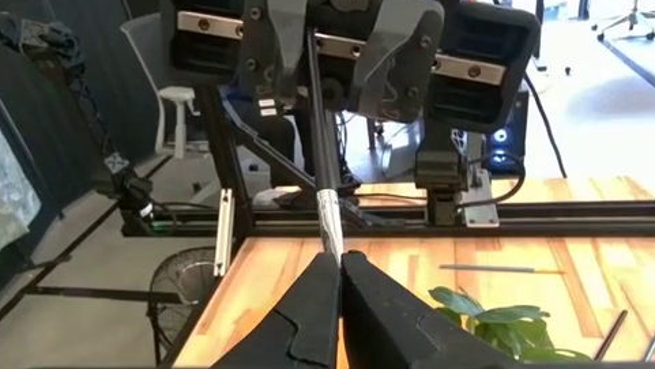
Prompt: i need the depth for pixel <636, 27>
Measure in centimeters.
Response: 414.5cm

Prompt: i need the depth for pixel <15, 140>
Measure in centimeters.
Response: 254.1cm

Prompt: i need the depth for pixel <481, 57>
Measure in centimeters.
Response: 22.5cm

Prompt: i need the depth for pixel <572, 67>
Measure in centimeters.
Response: 391.1cm

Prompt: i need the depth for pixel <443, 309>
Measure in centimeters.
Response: 33.4cm

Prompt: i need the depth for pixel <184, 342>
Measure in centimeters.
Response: 62.1cm

